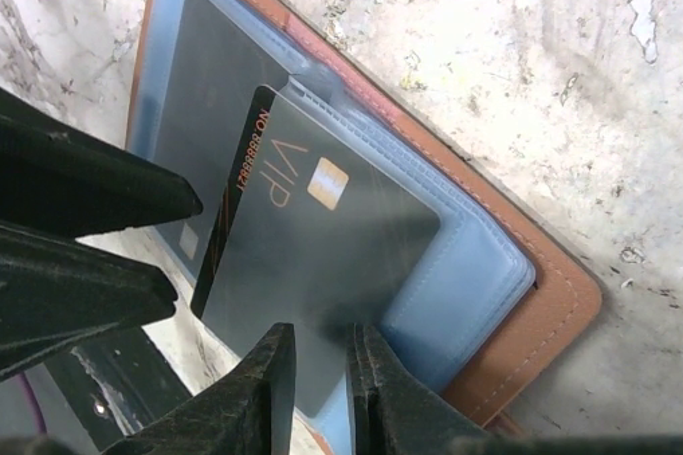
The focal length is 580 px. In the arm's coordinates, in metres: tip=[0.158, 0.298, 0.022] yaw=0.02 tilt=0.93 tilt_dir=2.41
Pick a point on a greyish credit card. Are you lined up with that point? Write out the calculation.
Greyish credit card: pixel (324, 232)
Where the gripper would land if it went straight down: (337, 328)
Error right in the image ≈ -0.002 m
Error up in the image ≈ 0.026 m
Image right, in the arm's axes = (cos(yaw), sin(yaw)) = (cos(0.02), sin(0.02)) = (1.000, 0.020)
Image up, in the arm's axes = (-sin(yaw), cos(yaw)) = (-0.020, 1.000)
Move = error right × image right + error up × image up = -0.002 × (1.000, 0.020) + 0.026 × (-0.020, 1.000) = (-0.003, 0.026) m
New position = tip + move = (0.158, 0.298) + (-0.003, 0.026) = (0.155, 0.324) m
Length of the move = √((-0.003)² + 0.026²) = 0.026 m
Lined up (within 0.02 m)? 0.026 ≥ 0.02, so no
